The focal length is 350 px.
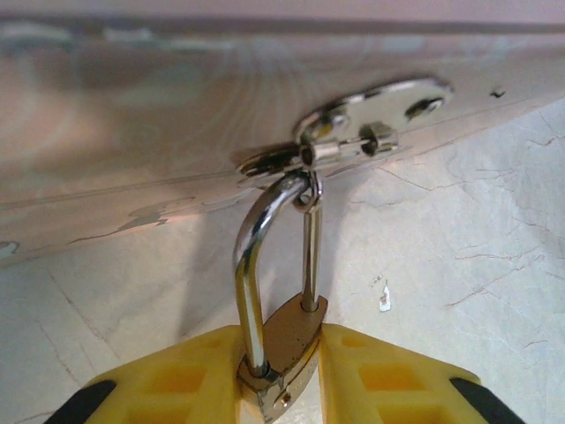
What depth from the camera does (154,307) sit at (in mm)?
96

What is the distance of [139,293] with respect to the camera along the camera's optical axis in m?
0.095

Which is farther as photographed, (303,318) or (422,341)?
(422,341)

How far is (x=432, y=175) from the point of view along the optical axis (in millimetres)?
154

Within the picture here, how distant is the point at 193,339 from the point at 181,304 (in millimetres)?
21

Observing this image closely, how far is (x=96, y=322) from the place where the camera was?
0.293ft

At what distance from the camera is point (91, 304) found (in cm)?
9.0

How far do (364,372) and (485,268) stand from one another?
11.6cm

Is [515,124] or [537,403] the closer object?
[537,403]

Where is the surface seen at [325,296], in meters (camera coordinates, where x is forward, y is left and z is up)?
(0.119, -0.016, -0.029)

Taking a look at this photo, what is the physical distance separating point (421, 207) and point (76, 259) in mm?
129

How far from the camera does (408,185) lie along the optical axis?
0.481ft

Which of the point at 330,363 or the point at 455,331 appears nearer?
the point at 330,363

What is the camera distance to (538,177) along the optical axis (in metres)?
0.191

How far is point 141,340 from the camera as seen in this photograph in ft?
0.304

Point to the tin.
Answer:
[132, 106]

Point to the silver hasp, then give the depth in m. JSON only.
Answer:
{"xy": [371, 119], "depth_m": 0.052}

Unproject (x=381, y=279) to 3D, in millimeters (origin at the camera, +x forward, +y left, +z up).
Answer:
(131, -39, -25)

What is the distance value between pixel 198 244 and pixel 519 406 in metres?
0.154
